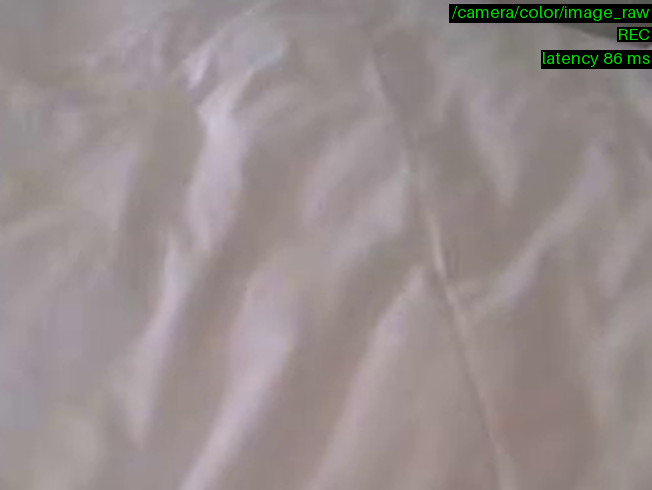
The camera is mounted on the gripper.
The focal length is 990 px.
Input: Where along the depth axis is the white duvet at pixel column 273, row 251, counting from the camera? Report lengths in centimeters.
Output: About 71.3cm
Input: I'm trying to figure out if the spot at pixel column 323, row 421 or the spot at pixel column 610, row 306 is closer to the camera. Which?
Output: The spot at pixel column 323, row 421
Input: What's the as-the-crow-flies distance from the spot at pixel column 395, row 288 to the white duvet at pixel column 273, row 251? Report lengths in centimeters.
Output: About 9.2cm
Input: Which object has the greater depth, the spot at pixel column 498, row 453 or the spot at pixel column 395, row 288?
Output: The spot at pixel column 395, row 288
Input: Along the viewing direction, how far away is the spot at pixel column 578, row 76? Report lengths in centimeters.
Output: About 130.2cm
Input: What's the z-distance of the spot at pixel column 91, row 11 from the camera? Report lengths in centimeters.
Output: About 109.9cm
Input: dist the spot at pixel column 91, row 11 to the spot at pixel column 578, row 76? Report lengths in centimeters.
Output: About 61.4cm
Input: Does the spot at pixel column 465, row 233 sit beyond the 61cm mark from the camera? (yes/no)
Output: Yes
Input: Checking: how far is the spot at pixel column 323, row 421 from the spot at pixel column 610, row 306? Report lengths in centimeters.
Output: About 31.0cm
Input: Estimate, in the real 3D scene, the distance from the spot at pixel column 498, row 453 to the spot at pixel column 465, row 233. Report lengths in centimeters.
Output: About 27.9cm
